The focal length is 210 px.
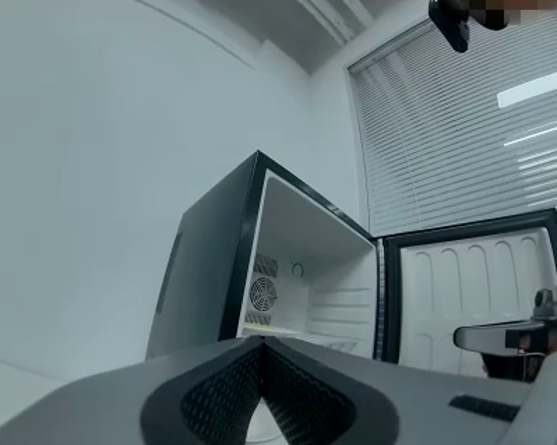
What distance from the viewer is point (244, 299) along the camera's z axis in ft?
0.764

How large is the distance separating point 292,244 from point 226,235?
0.265 metres

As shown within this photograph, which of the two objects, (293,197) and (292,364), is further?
(293,197)

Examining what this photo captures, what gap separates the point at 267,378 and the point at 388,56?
4.587 feet

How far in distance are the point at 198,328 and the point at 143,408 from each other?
0.740 ft

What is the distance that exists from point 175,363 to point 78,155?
618 millimetres

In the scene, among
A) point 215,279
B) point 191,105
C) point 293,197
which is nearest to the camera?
point 215,279

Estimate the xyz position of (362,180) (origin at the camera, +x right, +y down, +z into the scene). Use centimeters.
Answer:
(31.2, -15.7, 76.0)

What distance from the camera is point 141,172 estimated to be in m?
0.506

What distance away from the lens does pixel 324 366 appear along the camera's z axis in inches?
2.84

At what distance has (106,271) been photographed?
1.279 feet

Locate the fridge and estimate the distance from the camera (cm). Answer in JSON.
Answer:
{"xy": [295, 281], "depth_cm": 59.0}

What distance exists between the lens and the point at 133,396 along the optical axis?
4.3cm

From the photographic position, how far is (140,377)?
0.176 feet

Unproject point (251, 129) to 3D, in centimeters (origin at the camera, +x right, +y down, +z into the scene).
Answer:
(-10.6, -39.2, 83.7)

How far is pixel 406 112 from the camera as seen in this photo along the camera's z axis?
73.0 cm

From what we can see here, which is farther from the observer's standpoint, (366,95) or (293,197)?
(366,95)

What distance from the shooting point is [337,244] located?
509mm
